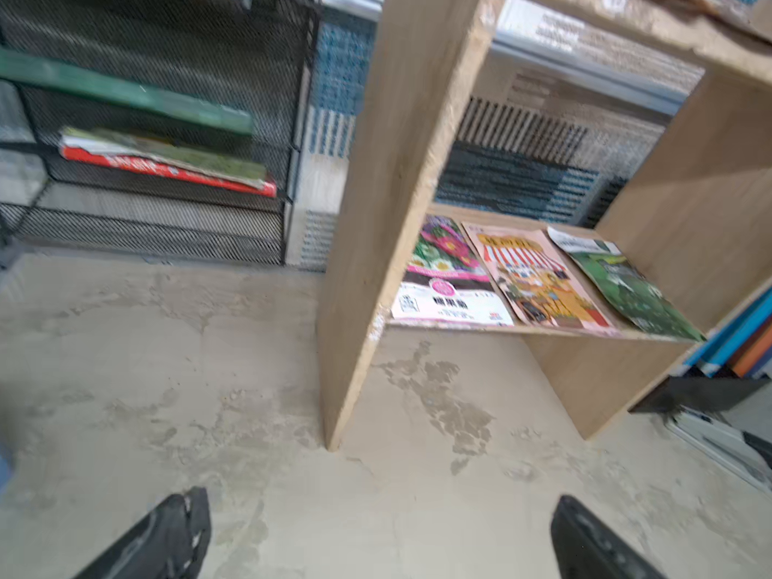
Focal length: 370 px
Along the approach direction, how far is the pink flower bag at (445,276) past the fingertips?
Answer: Roughly 25.1 cm.
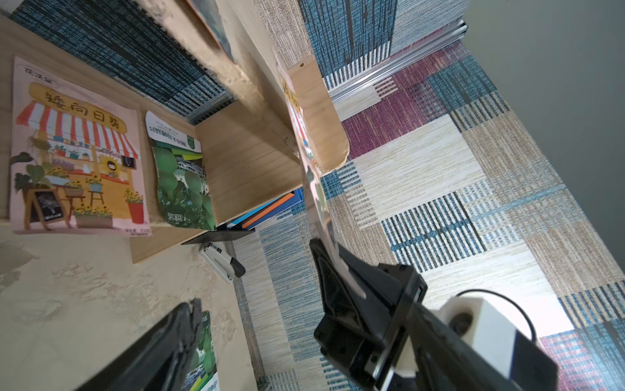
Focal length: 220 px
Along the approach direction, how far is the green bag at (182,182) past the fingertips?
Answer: Roughly 25.1 cm.
